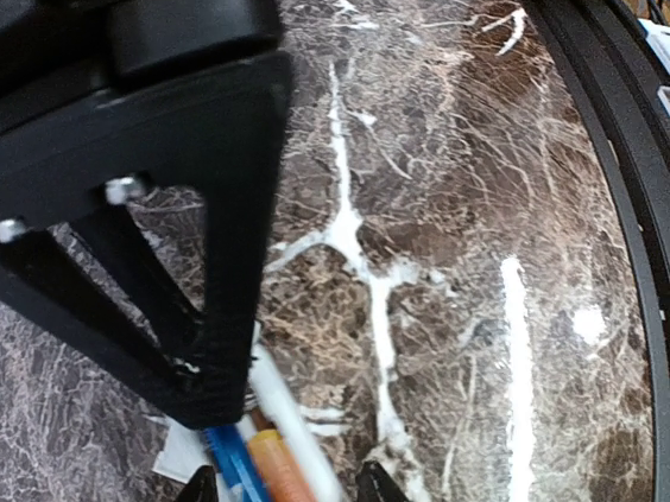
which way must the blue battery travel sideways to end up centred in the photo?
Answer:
Right
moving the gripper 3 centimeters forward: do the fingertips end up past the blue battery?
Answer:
Yep
